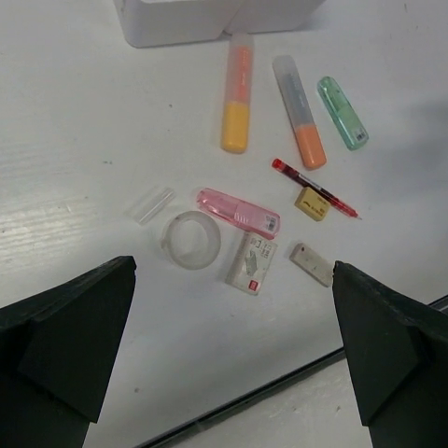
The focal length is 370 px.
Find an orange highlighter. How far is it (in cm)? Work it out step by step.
Position in the image: (285, 65)
Endpoints: (281, 56), (317, 167)
Size in the image = sqrt((317 - 281)^2 + (167 - 56)^2) = 117 px
Real size ≈ 11.9 cm
Distance from the camera = focal length * real size / size in the image = 370 * 11.9 / 117 = 37.6 cm
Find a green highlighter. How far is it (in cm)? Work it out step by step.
Position in the image: (349, 125)
Endpoints: (324, 77), (360, 146)
Size in the image = sqrt((360 - 324)^2 + (146 - 77)^2) = 78 px
Real size ≈ 8.5 cm
Distance from the camera = focal length * real size / size in the image = 370 * 8.5 / 78 = 40.3 cm
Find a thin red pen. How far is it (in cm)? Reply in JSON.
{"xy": [287, 170], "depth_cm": 37.1}
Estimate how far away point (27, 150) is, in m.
0.28
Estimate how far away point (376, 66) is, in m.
0.43
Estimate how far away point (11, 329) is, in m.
0.07
